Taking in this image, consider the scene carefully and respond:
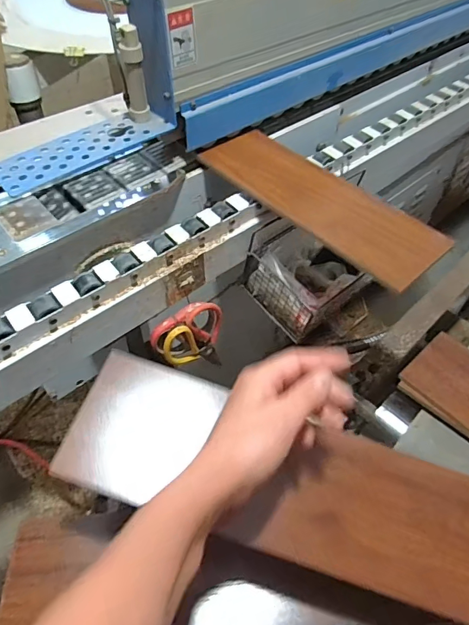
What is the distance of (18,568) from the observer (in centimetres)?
45.4

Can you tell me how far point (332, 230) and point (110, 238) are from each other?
0.30 m

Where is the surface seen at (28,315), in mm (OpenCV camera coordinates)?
(-214, 2, 454)

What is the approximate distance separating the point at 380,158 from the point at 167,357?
2.945ft

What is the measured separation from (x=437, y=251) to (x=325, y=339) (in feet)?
3.49

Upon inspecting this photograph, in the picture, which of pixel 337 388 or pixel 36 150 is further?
pixel 36 150

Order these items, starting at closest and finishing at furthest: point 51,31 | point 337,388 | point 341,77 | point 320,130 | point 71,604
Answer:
point 71,604, point 337,388, point 341,77, point 320,130, point 51,31

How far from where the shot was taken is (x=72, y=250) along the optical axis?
0.58m

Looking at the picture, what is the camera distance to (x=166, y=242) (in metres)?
0.52

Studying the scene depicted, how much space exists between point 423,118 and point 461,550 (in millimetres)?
710

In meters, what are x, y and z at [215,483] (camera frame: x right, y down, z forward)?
(-0.012, 0.109, 0.291)

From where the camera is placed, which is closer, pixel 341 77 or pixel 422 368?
pixel 422 368

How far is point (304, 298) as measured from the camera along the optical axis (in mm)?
610

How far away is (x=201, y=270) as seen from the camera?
22.56 inches

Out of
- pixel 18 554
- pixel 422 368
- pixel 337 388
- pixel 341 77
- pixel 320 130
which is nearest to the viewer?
pixel 337 388

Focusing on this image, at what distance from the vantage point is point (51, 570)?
1.521 ft

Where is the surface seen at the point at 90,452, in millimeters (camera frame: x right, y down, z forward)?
(-127, 122, 398)

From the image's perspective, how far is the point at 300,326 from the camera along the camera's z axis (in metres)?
0.63

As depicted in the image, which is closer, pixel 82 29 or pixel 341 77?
pixel 341 77

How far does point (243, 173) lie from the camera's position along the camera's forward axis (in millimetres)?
583

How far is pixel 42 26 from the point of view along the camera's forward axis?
96.8cm

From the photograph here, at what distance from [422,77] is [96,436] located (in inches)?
41.48

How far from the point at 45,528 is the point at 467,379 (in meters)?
0.57
